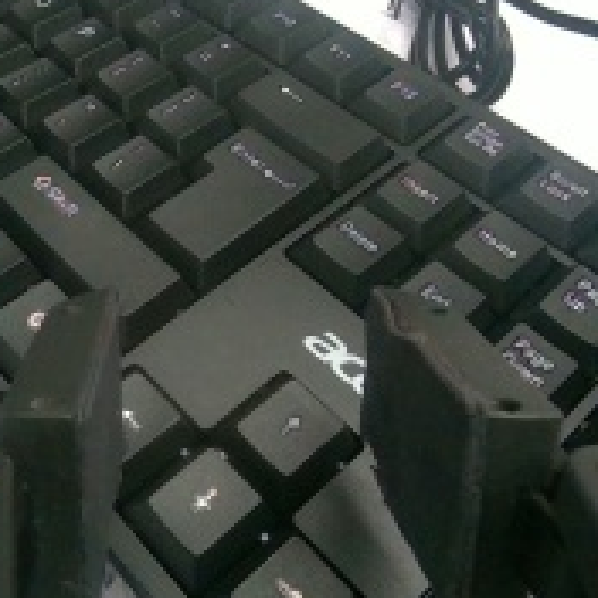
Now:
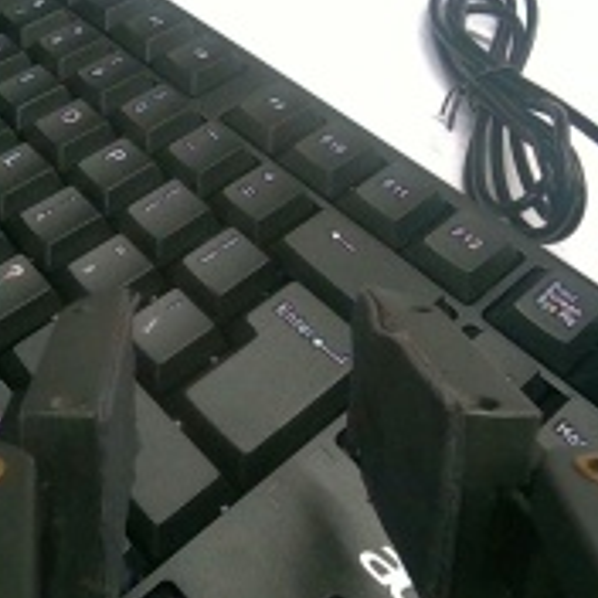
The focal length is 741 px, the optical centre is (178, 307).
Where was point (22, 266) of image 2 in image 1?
[0, 122]
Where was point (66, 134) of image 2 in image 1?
[39, 15]
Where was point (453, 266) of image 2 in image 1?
[390, 113]
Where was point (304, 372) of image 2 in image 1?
[253, 198]
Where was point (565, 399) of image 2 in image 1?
[483, 214]
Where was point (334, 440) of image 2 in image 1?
[282, 253]
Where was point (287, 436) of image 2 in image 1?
[240, 248]
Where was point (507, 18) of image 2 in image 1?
out of view
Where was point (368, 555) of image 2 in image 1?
[311, 339]
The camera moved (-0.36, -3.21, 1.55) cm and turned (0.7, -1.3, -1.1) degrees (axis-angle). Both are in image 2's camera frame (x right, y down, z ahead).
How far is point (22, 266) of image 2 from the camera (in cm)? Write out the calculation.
Match in image 1: (0, 122)
Lens distortion: small
Without the rotation = (0, 122) rotated by (-0.7, 1.3, 1.1) degrees = (22, 129)
Shift in y = 129 - 266 = -137 px
Pixels from centre = 129 - 307 = -178 px
Depth = (focal length × move down - pixels from centre × move ahead) / shift = (741 × (-3.21) - (-178) × 1.55) / (-137) = (-2378.61 - (-275.9)) / (-137) = -2102.71 / (-137) = 15.3 cm
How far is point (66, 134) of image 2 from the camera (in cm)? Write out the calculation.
Match in image 1: (39, 15)
Lens distortion: small
Without the rotation = (39, 15) rotated by (-0.7, 1.3, 1.1) degrees = (62, 24)
Shift in y = 24 - 134 = -110 px
Pixels from centre = 24 - 307 = -283 px
Depth = (focal length × move down - pixels from centre × move ahead) / shift = (741 × (-3.21) - (-283) × 1.55) / (-110) = (-2378.61 - (-438.65)) / (-110) = -1939.96 / (-110) = 17.6 cm
